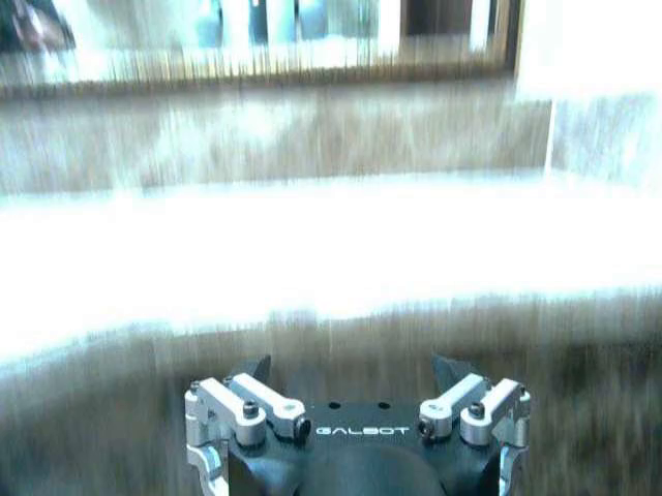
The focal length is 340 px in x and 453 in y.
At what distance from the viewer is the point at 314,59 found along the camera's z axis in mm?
532

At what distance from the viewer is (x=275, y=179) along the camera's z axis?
57.0 cm

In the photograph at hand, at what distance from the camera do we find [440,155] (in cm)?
57.4

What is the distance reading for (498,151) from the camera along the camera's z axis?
57.2cm
